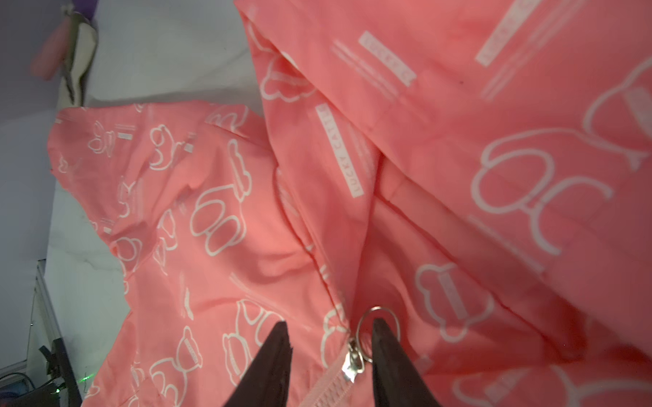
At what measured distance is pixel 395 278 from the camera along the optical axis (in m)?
0.122

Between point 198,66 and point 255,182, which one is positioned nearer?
point 255,182

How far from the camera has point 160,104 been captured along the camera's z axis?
0.237 metres

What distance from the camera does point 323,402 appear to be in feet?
0.389

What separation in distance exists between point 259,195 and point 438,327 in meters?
0.112

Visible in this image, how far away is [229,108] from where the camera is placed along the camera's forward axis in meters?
0.179

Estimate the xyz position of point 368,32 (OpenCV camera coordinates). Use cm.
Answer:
(1.9, -7.1, 10.6)

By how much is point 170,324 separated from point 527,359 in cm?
24.9

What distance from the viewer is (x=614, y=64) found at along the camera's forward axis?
79mm

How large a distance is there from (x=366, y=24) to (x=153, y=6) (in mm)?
294

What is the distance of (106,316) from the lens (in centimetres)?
33.4

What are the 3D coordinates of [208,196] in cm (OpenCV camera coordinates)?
(-8.1, -0.5, 16.7)

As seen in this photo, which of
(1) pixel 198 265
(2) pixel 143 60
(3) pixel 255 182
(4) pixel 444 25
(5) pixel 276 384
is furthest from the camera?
(2) pixel 143 60

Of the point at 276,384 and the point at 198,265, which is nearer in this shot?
the point at 276,384

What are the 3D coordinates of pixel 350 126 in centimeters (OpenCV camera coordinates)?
(1.1, -3.4, 11.3)

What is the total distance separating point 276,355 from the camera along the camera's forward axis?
7.6 cm

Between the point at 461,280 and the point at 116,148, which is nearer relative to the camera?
the point at 461,280

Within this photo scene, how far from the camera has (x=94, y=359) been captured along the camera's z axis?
0.357m

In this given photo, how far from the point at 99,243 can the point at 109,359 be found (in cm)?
15.4

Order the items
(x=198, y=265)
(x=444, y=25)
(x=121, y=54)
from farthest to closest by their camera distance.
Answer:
(x=121, y=54), (x=198, y=265), (x=444, y=25)

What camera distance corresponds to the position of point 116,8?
0.322m

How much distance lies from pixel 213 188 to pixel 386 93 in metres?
0.125

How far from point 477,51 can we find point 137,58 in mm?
358
